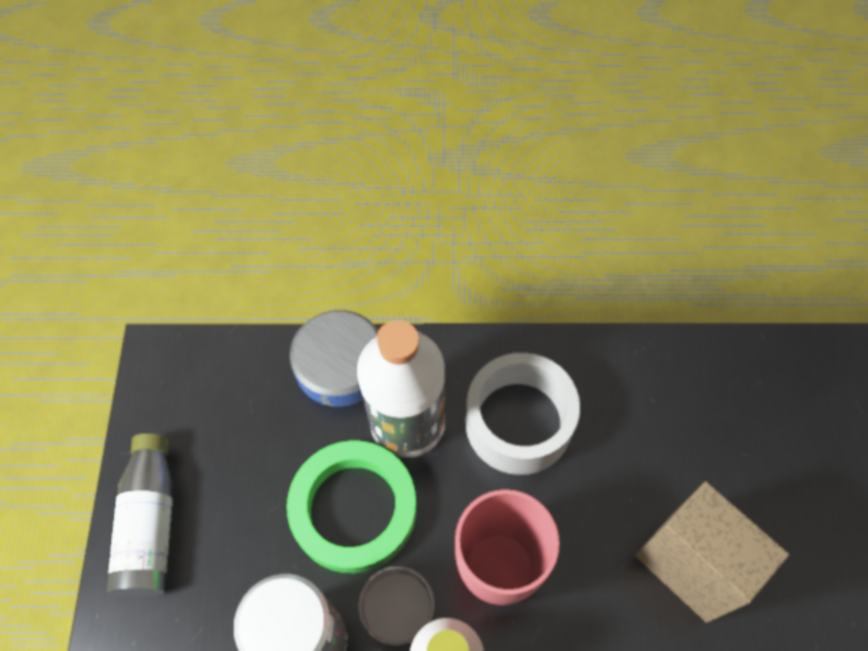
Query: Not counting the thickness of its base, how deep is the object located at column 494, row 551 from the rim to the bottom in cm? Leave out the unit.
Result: 11
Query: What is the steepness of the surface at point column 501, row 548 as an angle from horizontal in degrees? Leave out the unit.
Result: 0
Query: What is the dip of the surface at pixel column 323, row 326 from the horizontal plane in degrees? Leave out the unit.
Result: 0
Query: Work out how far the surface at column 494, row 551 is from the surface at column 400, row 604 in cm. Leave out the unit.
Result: 9
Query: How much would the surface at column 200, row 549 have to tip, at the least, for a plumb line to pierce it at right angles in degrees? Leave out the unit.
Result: 0
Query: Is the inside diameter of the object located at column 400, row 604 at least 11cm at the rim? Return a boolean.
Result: False
